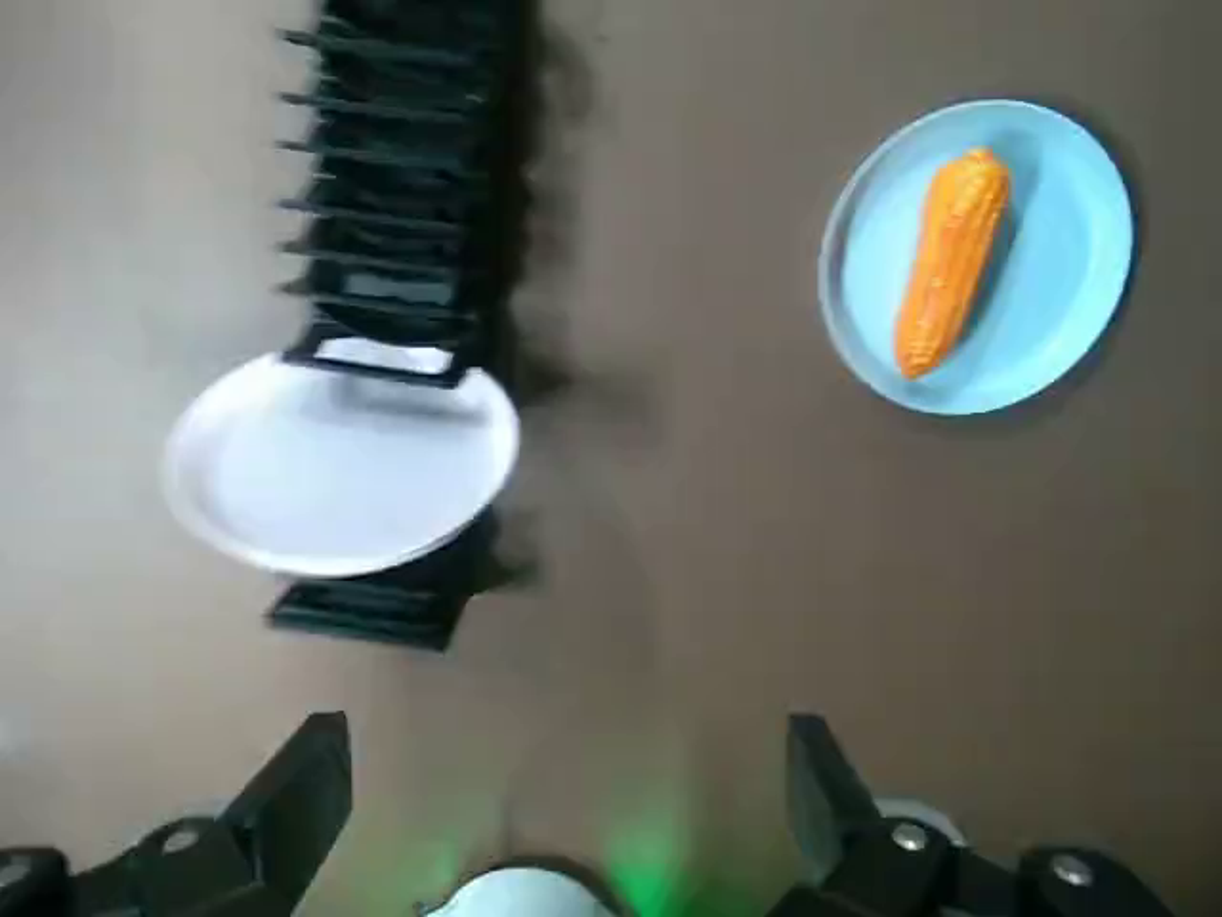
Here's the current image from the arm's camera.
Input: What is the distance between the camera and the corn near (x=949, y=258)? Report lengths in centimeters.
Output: 42.4 centimeters
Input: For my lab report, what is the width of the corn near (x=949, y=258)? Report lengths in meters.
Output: 0.042 meters
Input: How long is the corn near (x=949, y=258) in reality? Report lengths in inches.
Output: 5.2 inches
